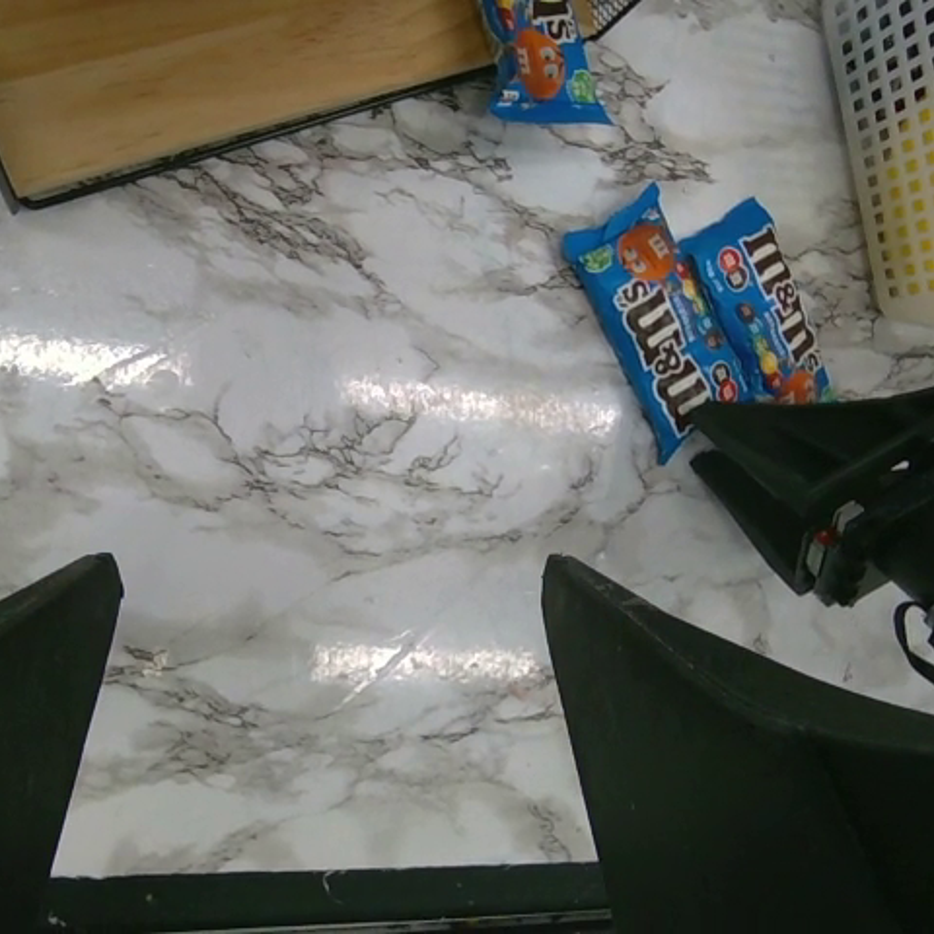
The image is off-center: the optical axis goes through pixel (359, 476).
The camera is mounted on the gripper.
If the gripper's fingertips are the origin and the axes are the camera's (x right, y forward, z up), what are the blue packet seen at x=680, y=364's coordinates in cm?
17.2, 24.2, 7.6
